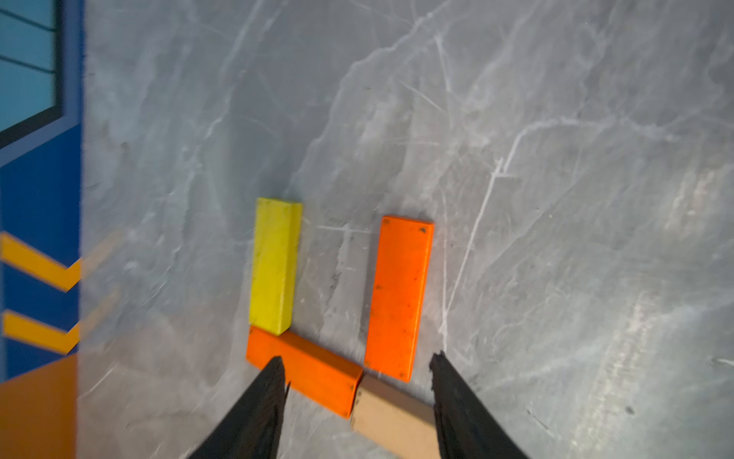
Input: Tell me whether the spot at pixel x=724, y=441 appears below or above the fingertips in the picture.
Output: Below
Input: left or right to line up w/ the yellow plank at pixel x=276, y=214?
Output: Left
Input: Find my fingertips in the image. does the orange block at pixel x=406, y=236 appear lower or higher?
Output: Higher
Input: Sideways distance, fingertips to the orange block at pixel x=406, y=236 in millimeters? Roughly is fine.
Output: Right: 26 millimeters
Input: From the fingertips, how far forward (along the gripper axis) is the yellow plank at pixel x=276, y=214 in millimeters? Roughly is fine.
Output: 99 millimeters
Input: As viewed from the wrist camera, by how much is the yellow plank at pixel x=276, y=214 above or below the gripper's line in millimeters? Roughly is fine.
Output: Up: 14 millimeters
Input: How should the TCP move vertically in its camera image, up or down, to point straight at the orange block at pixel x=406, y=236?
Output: Up
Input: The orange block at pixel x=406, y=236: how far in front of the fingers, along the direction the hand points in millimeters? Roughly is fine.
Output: 66 millimeters
